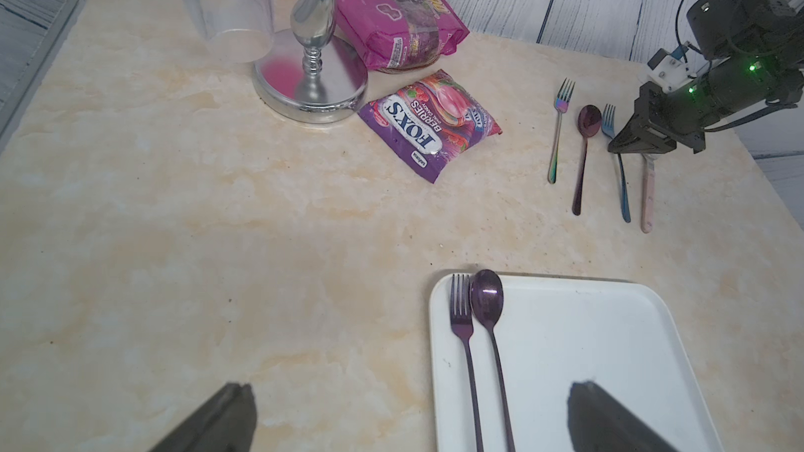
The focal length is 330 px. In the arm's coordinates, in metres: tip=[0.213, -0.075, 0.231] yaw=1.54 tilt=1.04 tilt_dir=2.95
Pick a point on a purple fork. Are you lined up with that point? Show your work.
Purple fork: pixel (460, 305)
Where the gripper would land, going straight down: (327, 404)
Gap right in the image ≈ 0.121 m
Gap up in the image ≈ 0.080 m
Image right, in the arm's axes = (cos(yaw), sin(yaw)) = (cos(1.54), sin(1.54)) = (0.031, 1.000)
Image up, in the arm's axes = (-sin(yaw), cos(yaw)) = (-1.000, 0.031)
Move = gap right × image right + gap up × image up = 0.121 × (0.031, 1.000) + 0.080 × (-1.000, 0.031) = (-0.076, 0.123) m
Target = tip + move = (0.213, -0.075) + (-0.076, 0.123) = (0.137, 0.048) m
Distance to move = √((-0.076)² + 0.123²) = 0.145 m
Lined up (within 0.02 m)? 0.145 ≥ 0.02, so no
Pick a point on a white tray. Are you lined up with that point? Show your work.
White tray: pixel (576, 330)
Where the gripper would land, going straight down: (327, 404)
Gap right in the image ≈ 0.259 m
Gap up in the image ≈ 0.066 m
Image right, in the arm's axes = (cos(yaw), sin(yaw)) = (cos(1.54), sin(1.54)) = (0.031, 1.000)
Image up, in the arm's axes = (-sin(yaw), cos(yaw)) = (-1.000, 0.031)
Move = gap right × image right + gap up × image up = 0.259 × (0.031, 1.000) + 0.066 × (-1.000, 0.031) = (-0.058, 0.261) m
Target = tip + move = (0.213, -0.075) + (-0.058, 0.261) = (0.155, 0.186) m
Distance to move = √((-0.058)² + 0.261²) = 0.267 m
Lined up (within 0.02 m)? 0.267 ≥ 0.02, so no
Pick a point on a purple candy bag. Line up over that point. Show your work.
Purple candy bag: pixel (400, 25)
Where the gripper would land, going straight down: (327, 404)
Gap right in the image ≈ 0.044 m
Gap up in the image ≈ 0.383 m
Image right, in the arm's axes = (cos(yaw), sin(yaw)) = (cos(1.54), sin(1.54)) = (0.031, 1.000)
Image up, in the arm's axes = (-sin(yaw), cos(yaw)) = (-1.000, 0.031)
Move = gap right × image right + gap up × image up = 0.044 × (0.031, 1.000) + 0.383 × (-1.000, 0.031) = (-0.382, 0.056) m
Target = tip + move = (0.213, -0.075) + (-0.382, 0.056) = (-0.169, -0.019) m
Distance to move = √((-0.382)² + 0.056²) = 0.386 m
Lined up already (within 0.02 m)? 0.386 ≥ 0.02, so no
